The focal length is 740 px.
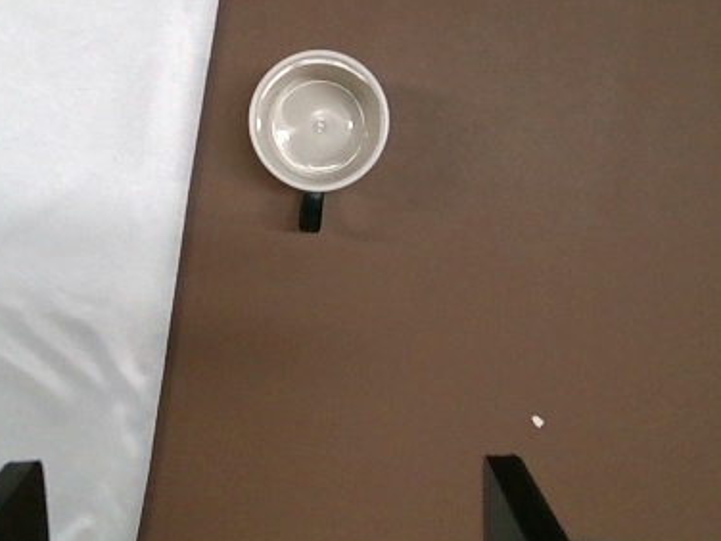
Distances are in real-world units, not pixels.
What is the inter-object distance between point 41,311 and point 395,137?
31.5cm

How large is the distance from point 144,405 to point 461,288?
0.269 meters

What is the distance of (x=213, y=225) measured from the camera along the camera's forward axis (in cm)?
58.2

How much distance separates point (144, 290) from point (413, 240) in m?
0.216

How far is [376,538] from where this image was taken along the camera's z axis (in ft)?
2.042

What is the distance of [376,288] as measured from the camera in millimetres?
594

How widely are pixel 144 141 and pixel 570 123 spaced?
1.096 ft

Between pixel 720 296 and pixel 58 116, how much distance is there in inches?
21.32

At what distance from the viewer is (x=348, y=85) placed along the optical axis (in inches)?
22.11

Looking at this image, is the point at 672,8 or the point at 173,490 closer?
the point at 672,8

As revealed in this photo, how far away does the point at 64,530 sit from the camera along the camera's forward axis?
0.610 meters

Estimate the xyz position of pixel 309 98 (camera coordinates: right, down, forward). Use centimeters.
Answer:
(-4.0, -13.4, 57.0)

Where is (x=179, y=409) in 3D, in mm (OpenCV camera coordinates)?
(-146, 111, 601)

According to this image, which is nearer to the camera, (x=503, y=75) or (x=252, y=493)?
(x=503, y=75)

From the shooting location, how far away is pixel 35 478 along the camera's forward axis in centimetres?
14.4

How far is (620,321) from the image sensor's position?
605 mm

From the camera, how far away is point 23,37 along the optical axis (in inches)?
21.78

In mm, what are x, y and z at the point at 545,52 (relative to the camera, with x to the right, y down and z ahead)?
(144, -170, 573)

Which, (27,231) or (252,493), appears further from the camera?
(252,493)

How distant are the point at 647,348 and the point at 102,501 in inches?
17.85

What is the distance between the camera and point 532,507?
0.433 ft
